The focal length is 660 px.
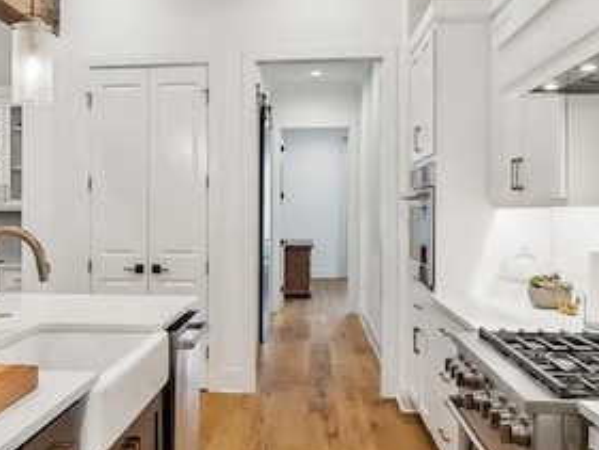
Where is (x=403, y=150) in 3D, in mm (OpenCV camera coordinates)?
(678, -506, 4469)

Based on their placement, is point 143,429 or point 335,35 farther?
point 335,35

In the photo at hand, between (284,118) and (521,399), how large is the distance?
25.8 ft

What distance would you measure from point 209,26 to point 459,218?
2.29 m

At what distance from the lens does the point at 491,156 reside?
340 centimetres

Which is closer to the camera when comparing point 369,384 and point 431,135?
point 431,135

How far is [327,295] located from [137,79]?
19.1ft

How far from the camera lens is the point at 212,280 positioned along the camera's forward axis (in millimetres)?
4679

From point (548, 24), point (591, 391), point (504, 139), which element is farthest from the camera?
point (504, 139)

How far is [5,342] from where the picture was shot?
2095 mm

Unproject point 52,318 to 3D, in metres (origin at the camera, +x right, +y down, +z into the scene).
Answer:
(-0.94, 0.35, 2.45)

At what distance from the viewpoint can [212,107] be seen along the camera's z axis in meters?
4.60

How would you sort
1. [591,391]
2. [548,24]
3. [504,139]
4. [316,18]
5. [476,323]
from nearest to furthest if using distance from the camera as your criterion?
1. [591,391]
2. [548,24]
3. [476,323]
4. [504,139]
5. [316,18]

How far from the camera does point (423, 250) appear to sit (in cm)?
375

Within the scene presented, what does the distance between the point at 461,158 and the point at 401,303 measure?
4.46 feet

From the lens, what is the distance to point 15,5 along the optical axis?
13.0 feet

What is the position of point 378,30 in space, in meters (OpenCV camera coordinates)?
(0.53, -1.35, 4.56)

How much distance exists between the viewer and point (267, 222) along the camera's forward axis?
751 cm

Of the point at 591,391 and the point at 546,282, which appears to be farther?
the point at 546,282

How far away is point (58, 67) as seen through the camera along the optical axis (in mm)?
4620

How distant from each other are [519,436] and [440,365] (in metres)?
1.61

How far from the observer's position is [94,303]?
9.34 ft

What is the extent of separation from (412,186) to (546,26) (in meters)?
2.23
